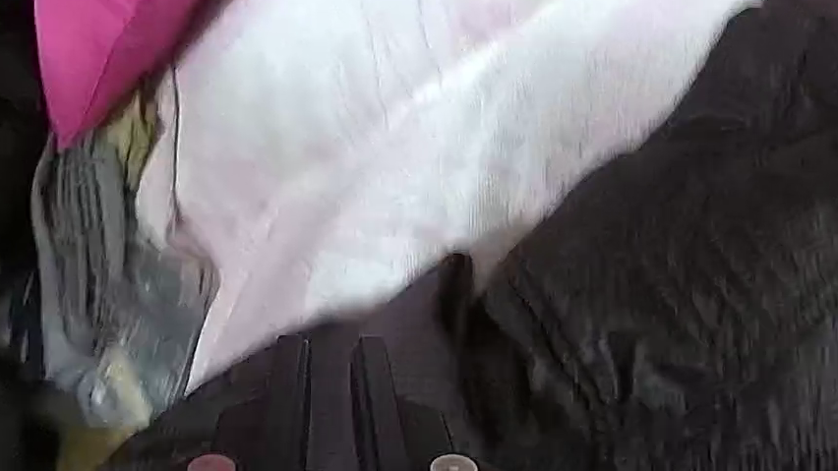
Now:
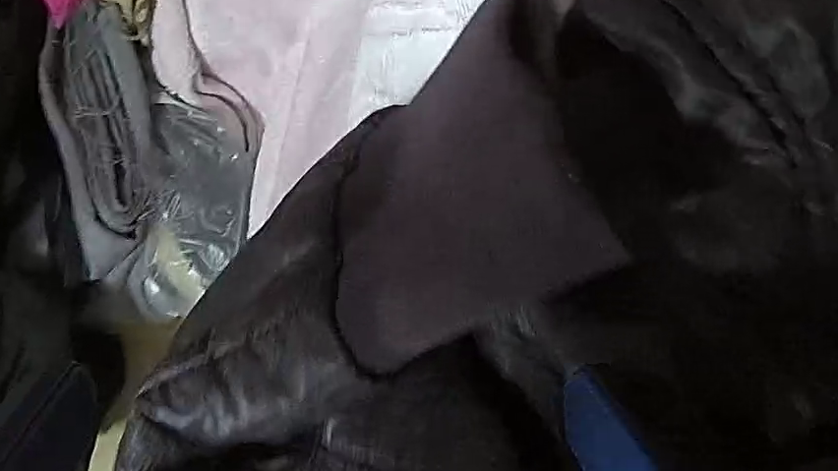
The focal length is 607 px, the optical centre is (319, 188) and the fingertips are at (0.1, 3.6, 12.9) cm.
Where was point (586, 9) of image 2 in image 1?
[488, 306]
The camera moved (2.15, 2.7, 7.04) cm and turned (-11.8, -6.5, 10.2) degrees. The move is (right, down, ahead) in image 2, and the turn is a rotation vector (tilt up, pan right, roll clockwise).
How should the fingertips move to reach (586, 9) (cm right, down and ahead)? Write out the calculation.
Match in image 1: (488, 306)
Lens distortion: too large to triangulate
Depth ≈ 11.9 cm
Right of the camera ≈ 5.8 cm
Down from the camera ≈ -3.9 cm
From the fingertips = (right, down, depth) - fingertips = (5.8, -3.9, 11.9) - (0.1, 3.6, 12.9) = (5.7, -7.5, -1.0) cm
Would the fingertips close on that exact spot? no
